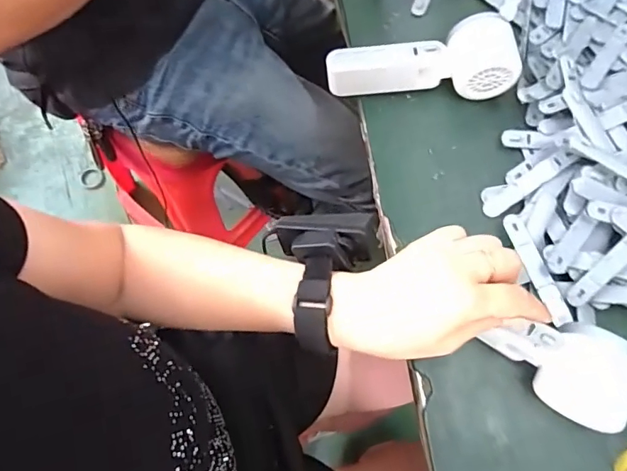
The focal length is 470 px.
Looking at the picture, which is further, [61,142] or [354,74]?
[61,142]

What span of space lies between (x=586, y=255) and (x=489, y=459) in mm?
171

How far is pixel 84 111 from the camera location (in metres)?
0.681

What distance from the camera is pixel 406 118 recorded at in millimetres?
433

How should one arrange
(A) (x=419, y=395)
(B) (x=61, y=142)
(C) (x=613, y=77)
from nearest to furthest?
(A) (x=419, y=395) → (C) (x=613, y=77) → (B) (x=61, y=142)

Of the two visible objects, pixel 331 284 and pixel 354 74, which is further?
pixel 354 74

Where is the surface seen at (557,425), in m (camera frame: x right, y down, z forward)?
(0.178, 0.137, 0.337)

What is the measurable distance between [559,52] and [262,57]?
0.390 metres

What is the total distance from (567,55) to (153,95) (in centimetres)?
49.0

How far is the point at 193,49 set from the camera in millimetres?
627

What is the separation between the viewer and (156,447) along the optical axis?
0.773 feet

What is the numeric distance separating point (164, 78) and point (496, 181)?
0.450 meters

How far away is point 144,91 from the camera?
0.631m

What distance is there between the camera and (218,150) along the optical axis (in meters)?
0.661

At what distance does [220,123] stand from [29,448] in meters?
0.472

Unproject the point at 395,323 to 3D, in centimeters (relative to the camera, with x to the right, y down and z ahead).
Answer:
(5.2, 5.5, 29.6)

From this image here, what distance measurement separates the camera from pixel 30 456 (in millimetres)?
214

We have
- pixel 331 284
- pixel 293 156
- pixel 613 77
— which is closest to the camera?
pixel 331 284

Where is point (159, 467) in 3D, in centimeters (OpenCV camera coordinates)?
(-7.4, 11.2, 23.3)

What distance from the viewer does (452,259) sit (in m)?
0.307

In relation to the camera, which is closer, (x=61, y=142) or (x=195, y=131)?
(x=195, y=131)

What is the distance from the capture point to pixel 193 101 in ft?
2.028

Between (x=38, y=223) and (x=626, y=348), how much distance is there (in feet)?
1.247
